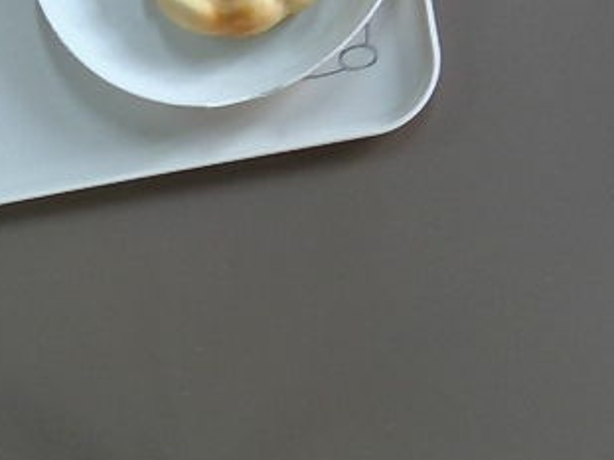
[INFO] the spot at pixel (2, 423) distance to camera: 48.0 cm
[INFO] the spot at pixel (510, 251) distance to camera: 43.7 cm
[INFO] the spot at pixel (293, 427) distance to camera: 45.0 cm
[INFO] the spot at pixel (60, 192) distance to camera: 47.1 cm
